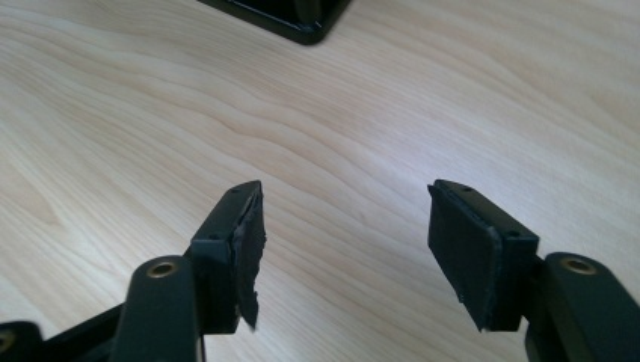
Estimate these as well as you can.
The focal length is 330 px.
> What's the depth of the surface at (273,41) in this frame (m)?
0.222 metres
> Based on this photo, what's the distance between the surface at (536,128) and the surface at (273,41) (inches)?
6.7 inches
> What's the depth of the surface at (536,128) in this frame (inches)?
7.2 inches
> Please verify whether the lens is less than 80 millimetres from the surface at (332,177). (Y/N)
N
